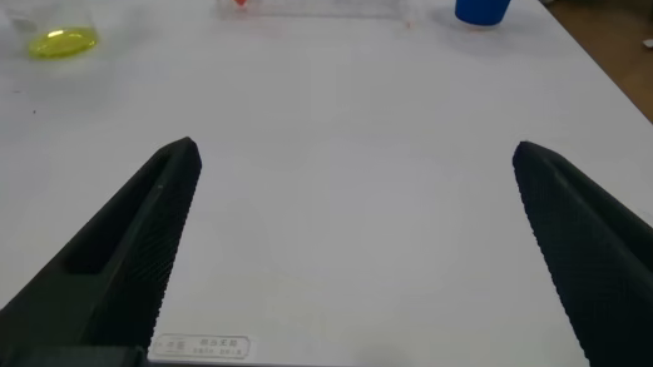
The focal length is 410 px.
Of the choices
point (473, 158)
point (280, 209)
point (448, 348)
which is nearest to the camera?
point (448, 348)

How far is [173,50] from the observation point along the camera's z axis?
44.5 cm

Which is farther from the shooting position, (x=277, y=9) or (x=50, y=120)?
(x=277, y=9)

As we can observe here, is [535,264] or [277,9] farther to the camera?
[277,9]

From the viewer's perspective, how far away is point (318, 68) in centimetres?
42.3

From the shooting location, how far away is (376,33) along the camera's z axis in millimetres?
480

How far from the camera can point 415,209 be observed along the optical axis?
29.1cm

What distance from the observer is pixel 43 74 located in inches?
15.92

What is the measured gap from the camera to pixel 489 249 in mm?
268

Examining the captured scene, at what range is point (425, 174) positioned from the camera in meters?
0.32

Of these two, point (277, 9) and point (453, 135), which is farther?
point (277, 9)

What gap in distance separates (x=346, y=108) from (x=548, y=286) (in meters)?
0.22

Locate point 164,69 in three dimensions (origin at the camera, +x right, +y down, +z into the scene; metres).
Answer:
(-0.168, -0.119, 0.417)

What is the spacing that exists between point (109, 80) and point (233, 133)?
6.26 inches

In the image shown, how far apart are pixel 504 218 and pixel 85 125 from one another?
34.9cm

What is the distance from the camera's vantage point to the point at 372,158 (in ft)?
1.07

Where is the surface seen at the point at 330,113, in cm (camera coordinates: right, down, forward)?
(0.4, -6.4, 36.8)

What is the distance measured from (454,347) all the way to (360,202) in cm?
11.4

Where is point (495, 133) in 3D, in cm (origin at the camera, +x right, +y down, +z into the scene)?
(14.8, -4.4, 35.2)

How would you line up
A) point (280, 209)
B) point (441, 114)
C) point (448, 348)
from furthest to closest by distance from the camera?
point (441, 114) → point (280, 209) → point (448, 348)

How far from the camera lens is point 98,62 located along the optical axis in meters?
0.42

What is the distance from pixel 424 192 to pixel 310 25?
0.955 ft

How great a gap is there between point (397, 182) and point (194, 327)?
172 mm
